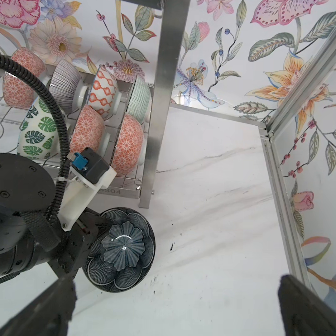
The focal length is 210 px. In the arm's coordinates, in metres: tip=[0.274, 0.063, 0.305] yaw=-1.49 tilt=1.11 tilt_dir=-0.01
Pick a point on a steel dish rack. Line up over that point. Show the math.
Steel dish rack: pixel (161, 86)
Where the gripper would land: (139, 317)
Offset right in the picture: about -0.007 m (as if seen from straight overhead; perspective puts the point's pixel right of the landing spot)
Offset up in the picture: about 0.176 m
Picture right, in the arm's axes = (cos(yaw), sin(yaw)) = (cos(-1.49), sin(-1.49)) = (0.081, -0.997)
Picture up, in the arm's axes = (-sin(yaw), cos(yaw)) = (0.997, 0.081)
Move = offset right * picture right + offset up * picture up = -0.007 * (0.081, -0.997) + 0.176 * (0.997, 0.081) = (0.175, 0.021) m
Goal = tip + move = (0.274, 0.063) + (0.175, 0.021) = (0.449, 0.084) m
Length of the move = sqrt(0.175^2 + 0.021^2) = 0.176 m
Lined up before moving (within 0.02 m)? 0.176 >= 0.02, so no
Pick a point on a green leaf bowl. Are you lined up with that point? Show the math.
Green leaf bowl: pixel (35, 133)
Where the gripper would land: (139, 317)
Offset right in the picture: about -0.191 m
Offset up in the picture: about 0.225 m
Picture right, in the arm's axes = (cos(yaw), sin(yaw)) = (cos(-1.49), sin(-1.49)) = (0.081, -0.997)
Picture up, in the arm's axes = (-sin(yaw), cos(yaw)) = (0.997, 0.081)
Move = offset right * picture right + offset up * picture up = -0.191 * (0.081, -0.997) + 0.225 * (0.997, 0.081) = (0.209, 0.209) m
Goal = tip + move = (0.274, 0.063) + (0.209, 0.209) = (0.483, 0.272) m
Length of the move = sqrt(0.209^2 + 0.209^2) = 0.296 m
Lined up (within 0.02 m)? 0.296 >= 0.02, so no
